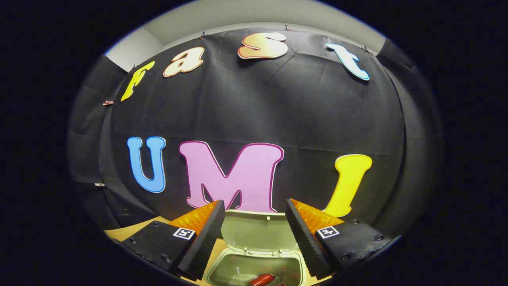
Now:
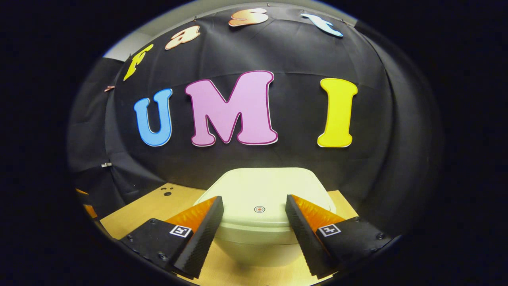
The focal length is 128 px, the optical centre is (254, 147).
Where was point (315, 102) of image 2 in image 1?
[323, 182]
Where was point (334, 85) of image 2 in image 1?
[348, 164]
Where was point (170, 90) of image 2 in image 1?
[163, 141]
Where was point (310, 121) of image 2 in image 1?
[313, 201]
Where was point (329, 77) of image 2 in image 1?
[346, 154]
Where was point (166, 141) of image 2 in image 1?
[160, 191]
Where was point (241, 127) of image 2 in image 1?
[240, 203]
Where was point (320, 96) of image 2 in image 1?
[330, 177]
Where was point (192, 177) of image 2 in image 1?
hidden
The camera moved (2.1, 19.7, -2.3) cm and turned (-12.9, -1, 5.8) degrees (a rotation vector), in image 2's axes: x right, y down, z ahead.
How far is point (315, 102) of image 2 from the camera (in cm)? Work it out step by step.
Same point in image 1: (323, 182)
Lens distortion: too large to triangulate
Estimated depth ≈ 37.0 cm
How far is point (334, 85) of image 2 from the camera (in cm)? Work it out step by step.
Same point in image 1: (348, 164)
Lens distortion: too large to triangulate
Estimated depth ≈ 32.6 cm
